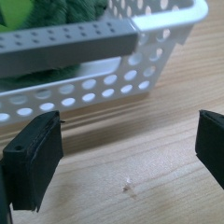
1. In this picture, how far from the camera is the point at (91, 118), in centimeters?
14.9 centimeters
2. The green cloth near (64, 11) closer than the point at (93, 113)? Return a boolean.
true
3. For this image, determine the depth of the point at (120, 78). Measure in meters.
0.130 meters
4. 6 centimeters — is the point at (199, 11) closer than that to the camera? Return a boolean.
false
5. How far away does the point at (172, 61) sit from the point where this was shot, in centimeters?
19.3 centimeters
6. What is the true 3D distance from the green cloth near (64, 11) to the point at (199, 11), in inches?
3.1 inches
